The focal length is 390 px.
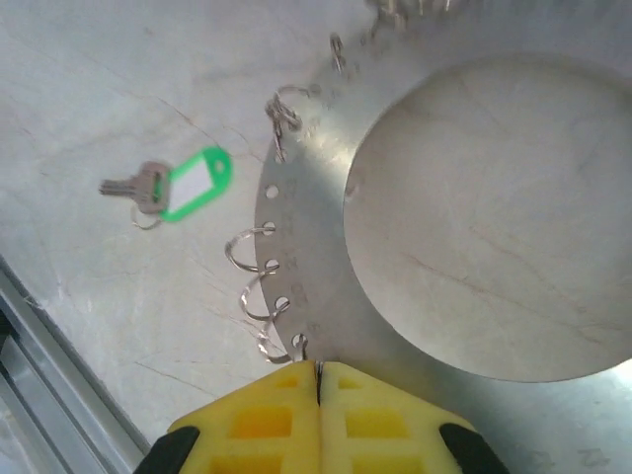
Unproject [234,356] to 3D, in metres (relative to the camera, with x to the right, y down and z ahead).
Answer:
(-0.034, 0.052, 0.171)

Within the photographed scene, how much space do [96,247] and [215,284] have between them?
8.6cm

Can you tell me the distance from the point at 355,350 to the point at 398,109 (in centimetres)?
8.4

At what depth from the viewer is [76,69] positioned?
21.9 cm

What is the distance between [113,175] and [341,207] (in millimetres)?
136

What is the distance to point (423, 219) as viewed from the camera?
0.439ft

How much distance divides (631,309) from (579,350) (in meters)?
0.02

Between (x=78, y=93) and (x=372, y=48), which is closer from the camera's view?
(x=372, y=48)

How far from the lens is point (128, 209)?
7.89 inches

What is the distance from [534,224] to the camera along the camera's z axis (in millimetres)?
118

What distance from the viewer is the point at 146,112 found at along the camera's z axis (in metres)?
0.19

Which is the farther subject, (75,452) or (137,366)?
(75,452)

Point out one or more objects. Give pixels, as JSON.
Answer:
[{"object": "keyring", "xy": [230, 251]}]

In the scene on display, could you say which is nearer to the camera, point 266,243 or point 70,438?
point 266,243

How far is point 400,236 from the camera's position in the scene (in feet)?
0.45

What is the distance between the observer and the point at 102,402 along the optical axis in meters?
0.21

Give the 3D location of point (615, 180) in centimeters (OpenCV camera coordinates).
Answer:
(8.6, -1.6, 10.9)

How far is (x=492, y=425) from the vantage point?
0.365ft
